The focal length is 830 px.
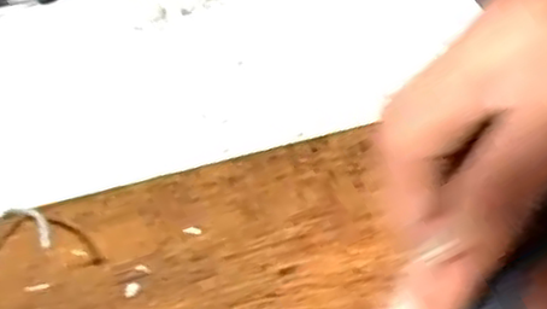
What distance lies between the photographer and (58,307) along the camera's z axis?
0.26 m

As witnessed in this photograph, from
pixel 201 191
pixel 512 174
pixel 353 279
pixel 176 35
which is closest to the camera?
pixel 512 174

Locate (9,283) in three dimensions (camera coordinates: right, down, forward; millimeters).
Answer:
(-84, 41, 269)

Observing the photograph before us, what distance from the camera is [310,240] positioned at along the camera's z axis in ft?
0.90

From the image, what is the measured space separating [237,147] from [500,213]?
19.9cm

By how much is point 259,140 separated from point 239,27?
57 mm

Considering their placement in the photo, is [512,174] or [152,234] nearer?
[512,174]

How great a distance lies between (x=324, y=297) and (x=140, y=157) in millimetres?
162

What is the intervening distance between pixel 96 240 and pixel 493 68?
14.0 centimetres

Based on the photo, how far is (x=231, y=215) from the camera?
0.28m

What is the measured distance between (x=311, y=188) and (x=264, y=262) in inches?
1.32

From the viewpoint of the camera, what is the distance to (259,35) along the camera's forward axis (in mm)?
372

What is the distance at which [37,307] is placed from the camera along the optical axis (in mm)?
263

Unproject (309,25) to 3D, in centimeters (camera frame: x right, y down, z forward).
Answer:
(1.6, -5.8, 37.6)

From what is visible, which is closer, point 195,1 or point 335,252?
point 335,252

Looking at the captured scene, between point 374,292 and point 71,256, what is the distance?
99 mm

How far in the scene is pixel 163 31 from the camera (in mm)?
357

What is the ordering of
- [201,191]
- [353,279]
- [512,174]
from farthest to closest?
1. [201,191]
2. [353,279]
3. [512,174]

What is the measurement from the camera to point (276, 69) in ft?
1.24

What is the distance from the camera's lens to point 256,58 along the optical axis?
0.38m

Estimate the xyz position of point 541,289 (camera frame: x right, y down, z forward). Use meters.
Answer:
(0.068, 0.034, 0.207)

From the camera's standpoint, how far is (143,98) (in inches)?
14.81

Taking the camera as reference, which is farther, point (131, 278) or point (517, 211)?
point (131, 278)
